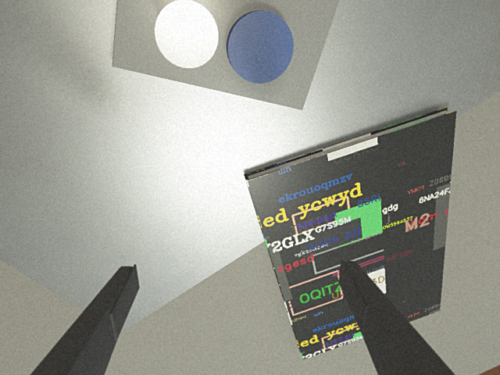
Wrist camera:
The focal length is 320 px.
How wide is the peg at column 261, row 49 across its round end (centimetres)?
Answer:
4
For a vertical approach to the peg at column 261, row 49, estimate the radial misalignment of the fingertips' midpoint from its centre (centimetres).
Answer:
8
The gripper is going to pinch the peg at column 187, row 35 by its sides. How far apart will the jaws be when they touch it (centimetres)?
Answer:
2
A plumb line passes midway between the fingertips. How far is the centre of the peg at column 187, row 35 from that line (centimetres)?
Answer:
8
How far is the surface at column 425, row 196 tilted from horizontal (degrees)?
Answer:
0
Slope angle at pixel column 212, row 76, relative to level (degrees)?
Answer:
0
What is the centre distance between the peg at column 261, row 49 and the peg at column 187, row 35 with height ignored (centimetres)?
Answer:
4
